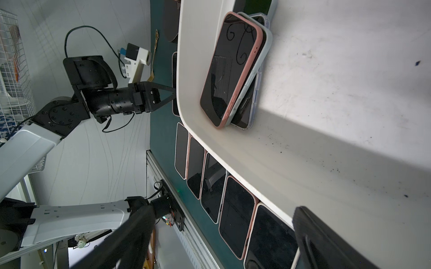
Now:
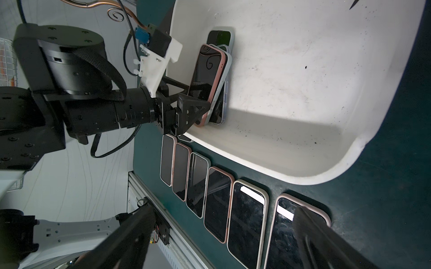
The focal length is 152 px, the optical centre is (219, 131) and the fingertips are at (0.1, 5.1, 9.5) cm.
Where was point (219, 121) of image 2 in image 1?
[245, 125]
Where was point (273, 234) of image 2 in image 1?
out of view
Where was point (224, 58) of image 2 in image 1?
[260, 38]
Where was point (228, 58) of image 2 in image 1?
[267, 37]
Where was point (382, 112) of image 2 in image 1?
out of view
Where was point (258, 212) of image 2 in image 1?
[288, 250]
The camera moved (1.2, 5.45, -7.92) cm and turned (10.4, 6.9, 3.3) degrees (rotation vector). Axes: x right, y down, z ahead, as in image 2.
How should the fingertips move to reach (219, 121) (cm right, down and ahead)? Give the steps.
Same point in image 1: (245, 125)
Lens distortion: small
Corrected for the turn = (245, 125) rotated by (-10.4, -6.9, -3.3) degrees = (227, 152)
Shift in y = 152 - 121 = 31 px
Pixels from centre = 152 - 131 = 21 px
Depth = (focal length * move down - pixels from centre * move ahead) / shift = (152 * 5.45 - 21 * (-7.92)) / 31 = (828.4 - (-166.32)) / 31 = 994.72 / 31 = 32.1 cm
Right of the camera ≈ 0.1 cm
Down from the camera ≈ -2.0 cm
Offset = (right, down, depth) - fingertips = (0.1, -2.0, 32.1) - (0.1, 5.1, 9.5) = (0.0, -7.1, 22.6) cm
If I closed now, would that point be between the fingertips? no
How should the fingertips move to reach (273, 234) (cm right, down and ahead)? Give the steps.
Same point in image 1: out of view, so can't triangulate
Depth ≈ 25.8 cm
Right of the camera ≈ 9.2 cm
Down from the camera ≈ 16.4 cm
Offset = (right, down, depth) - fingertips = (9.2, 16.4, 25.8) - (0.1, 5.1, 9.5) = (9.1, 11.3, 16.3) cm
If I closed now, would that point be between the fingertips? no
